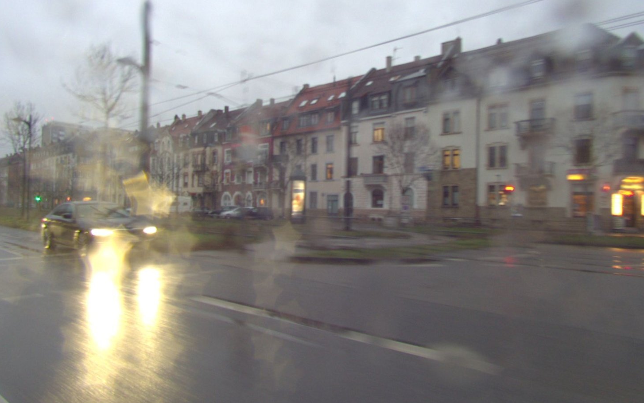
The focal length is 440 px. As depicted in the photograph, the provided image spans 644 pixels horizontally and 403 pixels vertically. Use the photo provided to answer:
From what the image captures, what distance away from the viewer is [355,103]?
165ft

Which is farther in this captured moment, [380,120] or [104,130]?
[380,120]

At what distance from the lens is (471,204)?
40.7 metres

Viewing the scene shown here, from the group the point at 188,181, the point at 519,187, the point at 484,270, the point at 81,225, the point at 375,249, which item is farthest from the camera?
the point at 188,181

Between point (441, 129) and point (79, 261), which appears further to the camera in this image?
point (441, 129)

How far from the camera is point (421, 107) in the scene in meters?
44.2

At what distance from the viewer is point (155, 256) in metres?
11.5

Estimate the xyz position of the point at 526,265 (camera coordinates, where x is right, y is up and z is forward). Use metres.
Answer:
(4.38, -1.34, 9.69)

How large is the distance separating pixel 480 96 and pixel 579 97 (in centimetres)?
783

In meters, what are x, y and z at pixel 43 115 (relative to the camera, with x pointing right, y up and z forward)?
(-18.39, 5.55, 28.36)

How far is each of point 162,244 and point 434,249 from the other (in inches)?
314

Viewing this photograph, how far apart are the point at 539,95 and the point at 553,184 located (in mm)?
7256

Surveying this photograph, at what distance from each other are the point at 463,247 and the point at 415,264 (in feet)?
16.5

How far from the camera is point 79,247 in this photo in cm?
1138

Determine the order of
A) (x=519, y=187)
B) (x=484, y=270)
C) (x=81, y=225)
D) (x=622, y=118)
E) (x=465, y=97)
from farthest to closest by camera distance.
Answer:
(x=465, y=97), (x=519, y=187), (x=622, y=118), (x=81, y=225), (x=484, y=270)

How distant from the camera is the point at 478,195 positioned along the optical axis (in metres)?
40.5

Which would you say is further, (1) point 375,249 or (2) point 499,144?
(2) point 499,144

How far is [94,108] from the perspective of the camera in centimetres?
1840

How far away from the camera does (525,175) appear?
36.7 meters

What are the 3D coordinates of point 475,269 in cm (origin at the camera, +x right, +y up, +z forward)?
(314, -135, 925)

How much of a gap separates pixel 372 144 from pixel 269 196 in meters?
17.7

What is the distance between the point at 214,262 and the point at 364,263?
11.7ft

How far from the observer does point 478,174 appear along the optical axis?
4050 cm
